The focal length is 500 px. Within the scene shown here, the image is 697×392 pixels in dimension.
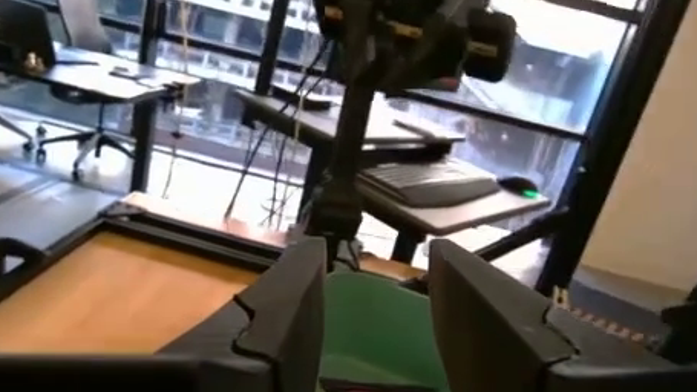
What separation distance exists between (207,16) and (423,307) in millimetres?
3303

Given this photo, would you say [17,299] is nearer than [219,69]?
Yes

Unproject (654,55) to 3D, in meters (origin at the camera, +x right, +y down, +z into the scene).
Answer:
(0.402, -0.185, 0.654)

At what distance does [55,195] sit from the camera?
276.8cm

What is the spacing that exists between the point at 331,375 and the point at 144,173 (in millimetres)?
2069

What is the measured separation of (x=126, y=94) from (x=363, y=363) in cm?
171.3

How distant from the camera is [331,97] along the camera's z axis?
156.7cm

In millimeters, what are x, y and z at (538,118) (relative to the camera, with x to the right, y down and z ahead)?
(1366, -561, 3605)

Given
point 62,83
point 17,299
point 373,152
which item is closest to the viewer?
point 17,299

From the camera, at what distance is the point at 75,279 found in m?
0.686

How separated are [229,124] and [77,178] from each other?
1.078 metres

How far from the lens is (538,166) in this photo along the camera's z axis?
3.674m

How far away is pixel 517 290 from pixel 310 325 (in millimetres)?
34

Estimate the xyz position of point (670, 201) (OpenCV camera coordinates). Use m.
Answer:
(2.069, 0.032, 3.258)

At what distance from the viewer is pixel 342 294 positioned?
63.4cm

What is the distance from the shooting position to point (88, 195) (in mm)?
2865

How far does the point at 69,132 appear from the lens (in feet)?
11.112

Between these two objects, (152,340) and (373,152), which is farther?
(373,152)

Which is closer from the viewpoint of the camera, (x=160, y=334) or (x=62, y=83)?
(x=160, y=334)

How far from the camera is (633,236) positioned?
11.149 ft

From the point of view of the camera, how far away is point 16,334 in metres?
0.566

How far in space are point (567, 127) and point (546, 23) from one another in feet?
2.483

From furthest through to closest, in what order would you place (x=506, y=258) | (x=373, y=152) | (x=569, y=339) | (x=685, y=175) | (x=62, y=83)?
(x=685, y=175) > (x=62, y=83) > (x=373, y=152) > (x=506, y=258) > (x=569, y=339)
